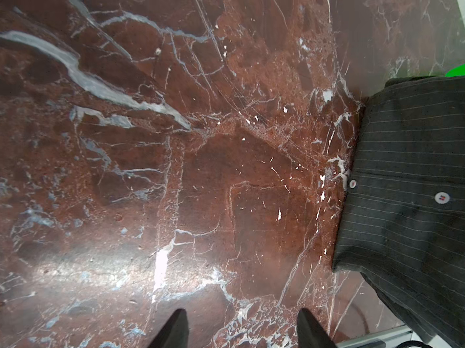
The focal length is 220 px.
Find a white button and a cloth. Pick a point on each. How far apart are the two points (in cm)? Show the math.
White button: pixel (441, 197), depth: about 24.7 cm
Cloth: pixel (459, 137), depth: about 23.9 cm
Difference in the image plane: about 6.2 cm
Depth difference = 24.7 - 23.9 = 0.8 cm
Distance = sqrt(difference in the image plane^2 + depth difference^2) = sqrt(6.2^2 + 0.8^2) = 6.3 cm
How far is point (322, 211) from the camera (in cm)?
31.6
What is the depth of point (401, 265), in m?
0.278
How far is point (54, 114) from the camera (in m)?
0.140
